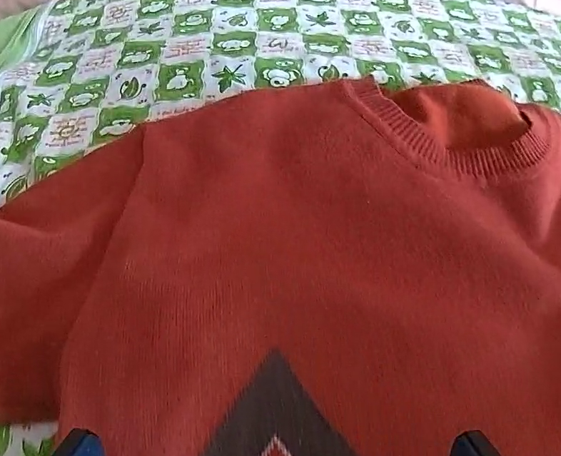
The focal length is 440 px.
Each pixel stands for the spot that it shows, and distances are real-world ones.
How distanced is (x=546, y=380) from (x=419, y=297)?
82 millimetres

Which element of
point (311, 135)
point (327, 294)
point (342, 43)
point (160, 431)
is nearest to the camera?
point (160, 431)

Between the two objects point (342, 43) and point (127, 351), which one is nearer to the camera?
point (127, 351)

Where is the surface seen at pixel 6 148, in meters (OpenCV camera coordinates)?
(-0.231, -0.078, 0.320)

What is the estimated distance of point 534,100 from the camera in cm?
35.4

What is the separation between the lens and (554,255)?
0.252 m

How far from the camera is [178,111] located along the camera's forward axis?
33.6 cm

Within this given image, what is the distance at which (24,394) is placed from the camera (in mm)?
180

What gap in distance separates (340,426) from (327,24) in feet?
1.258

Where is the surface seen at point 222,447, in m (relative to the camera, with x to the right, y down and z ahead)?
(-0.024, 0.088, 0.162)

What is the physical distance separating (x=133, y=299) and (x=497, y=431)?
7.17 inches

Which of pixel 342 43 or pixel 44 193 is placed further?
pixel 342 43

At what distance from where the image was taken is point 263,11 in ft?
1.396

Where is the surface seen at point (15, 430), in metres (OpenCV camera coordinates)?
(-0.132, 0.094, 0.170)

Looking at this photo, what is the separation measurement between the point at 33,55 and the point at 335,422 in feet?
1.554

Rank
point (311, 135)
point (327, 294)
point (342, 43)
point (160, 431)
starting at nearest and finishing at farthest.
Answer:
point (160, 431), point (327, 294), point (311, 135), point (342, 43)

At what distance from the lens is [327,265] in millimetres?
232

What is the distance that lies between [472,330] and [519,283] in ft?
0.180

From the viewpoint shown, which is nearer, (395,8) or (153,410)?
(153,410)

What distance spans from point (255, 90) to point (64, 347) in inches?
9.39

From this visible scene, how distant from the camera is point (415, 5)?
444 mm

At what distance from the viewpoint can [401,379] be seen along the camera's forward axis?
0.189 meters

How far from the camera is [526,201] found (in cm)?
27.6
